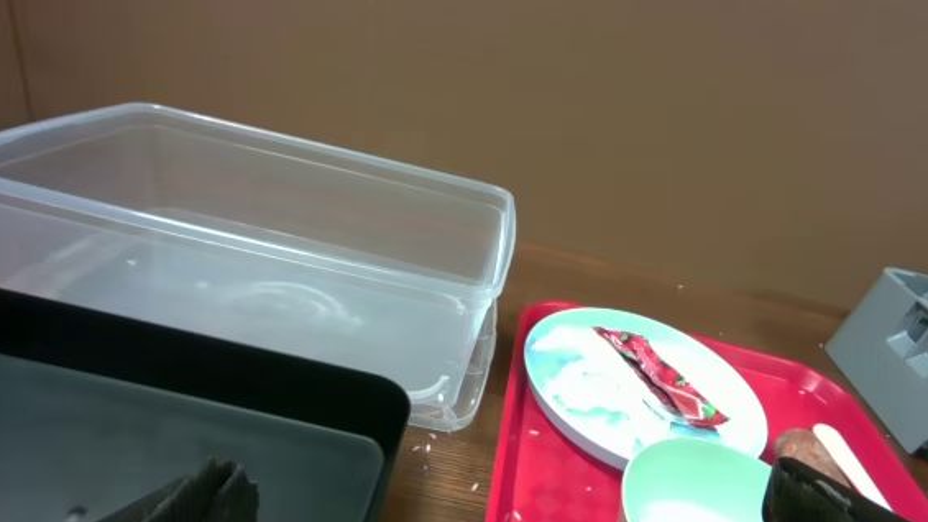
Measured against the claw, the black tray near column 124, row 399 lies left.
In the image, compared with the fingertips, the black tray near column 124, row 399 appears higher.
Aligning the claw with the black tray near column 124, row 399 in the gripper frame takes 22cm to the left and 11cm down.
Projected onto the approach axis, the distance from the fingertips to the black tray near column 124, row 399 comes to 17cm.
